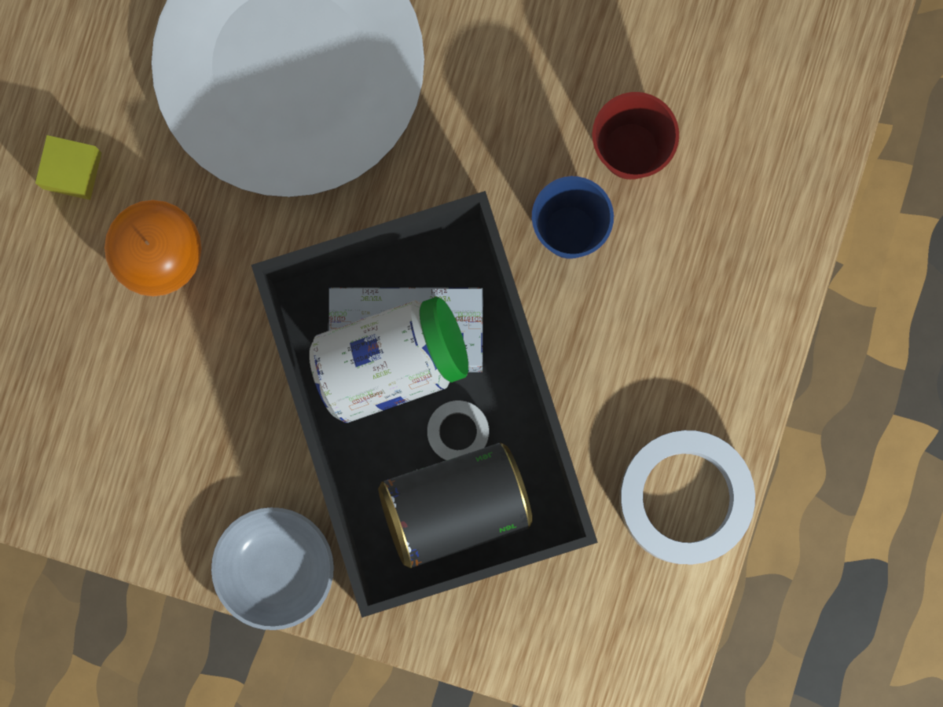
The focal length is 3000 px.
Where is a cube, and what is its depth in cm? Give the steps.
Location: (68, 167)
Endpoints: (41, 161), (96, 174)
Span in pixels = sqrt((96 - 41)^2 + (174 - 161)^2) = 57 px
Real span ≈ 4.7 cm
Depth = focal length * real span / span in pixels = 3000 * 4.7 / 57 = 247.4 cm
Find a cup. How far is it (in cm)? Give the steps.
Location: (635, 135)
Endpoints: (608, 101), (662, 168)
Span in pixels = sqrt((662 - 608)^2 + (168 - 101)^2) = 86 px
Real span ≈ 7.4 cm
Depth = focal length * real span / span in pixels = 3000 * 7.4 / 86 = 258.1 cm
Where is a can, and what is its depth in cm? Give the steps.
Location: (455, 504)
Endpoints: (389, 527), (522, 482)
Span in pixels = sqrt((522 - 389)^2 + (527 - 482)^2) = 140 px
Real span ≈ 11.3 cm
Depth = focal length * real span / span in pixels = 3000 * 11.3 / 140 = 242.1 cm
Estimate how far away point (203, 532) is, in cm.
254.0
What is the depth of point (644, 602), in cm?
253.2
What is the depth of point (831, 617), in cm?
315.4
